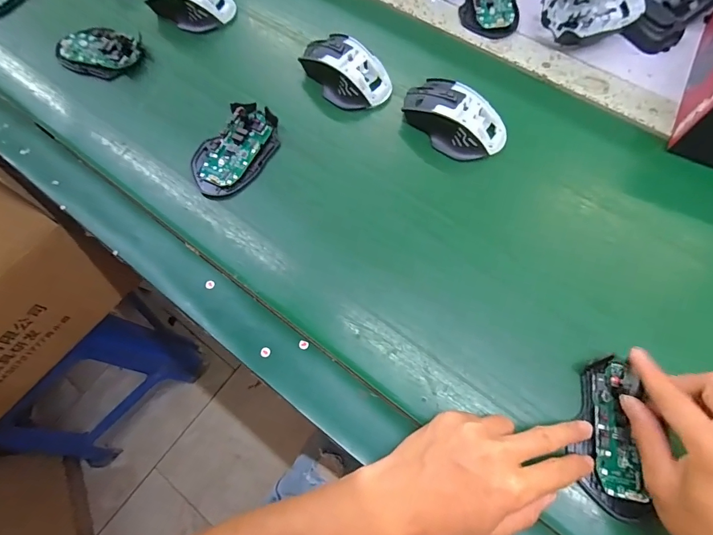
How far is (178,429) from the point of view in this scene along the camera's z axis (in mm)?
998

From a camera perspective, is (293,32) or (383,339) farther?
(293,32)

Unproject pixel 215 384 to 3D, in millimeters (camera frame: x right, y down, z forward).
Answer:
(-380, 315, 1046)

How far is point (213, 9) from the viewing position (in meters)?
0.496

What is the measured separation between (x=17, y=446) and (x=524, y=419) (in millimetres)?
951

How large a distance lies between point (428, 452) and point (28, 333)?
602 mm

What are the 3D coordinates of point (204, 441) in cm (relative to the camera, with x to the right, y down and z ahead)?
(-39.5, 45.0, 100.4)

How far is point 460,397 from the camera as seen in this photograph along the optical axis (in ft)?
1.082

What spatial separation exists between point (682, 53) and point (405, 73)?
33.3 cm

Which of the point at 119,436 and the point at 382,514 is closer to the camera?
the point at 382,514

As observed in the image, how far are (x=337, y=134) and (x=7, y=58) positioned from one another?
1.455ft

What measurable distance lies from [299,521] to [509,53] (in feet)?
1.760

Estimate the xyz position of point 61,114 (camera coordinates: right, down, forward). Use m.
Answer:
(-0.348, -0.180, 0.458)

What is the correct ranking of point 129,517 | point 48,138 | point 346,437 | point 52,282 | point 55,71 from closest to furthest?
point 346,437 → point 48,138 → point 55,71 → point 52,282 → point 129,517

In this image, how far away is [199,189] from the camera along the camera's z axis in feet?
1.336

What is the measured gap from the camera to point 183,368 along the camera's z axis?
102.0 centimetres

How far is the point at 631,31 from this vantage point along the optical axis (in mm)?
476

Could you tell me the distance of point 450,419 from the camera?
11.27 inches

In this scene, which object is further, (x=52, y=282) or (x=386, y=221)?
(x=52, y=282)

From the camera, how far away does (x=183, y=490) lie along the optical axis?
0.960 metres

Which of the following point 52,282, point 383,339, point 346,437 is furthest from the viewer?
point 52,282

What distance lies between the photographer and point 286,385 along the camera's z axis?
0.338 m

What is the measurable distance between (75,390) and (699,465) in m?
1.271
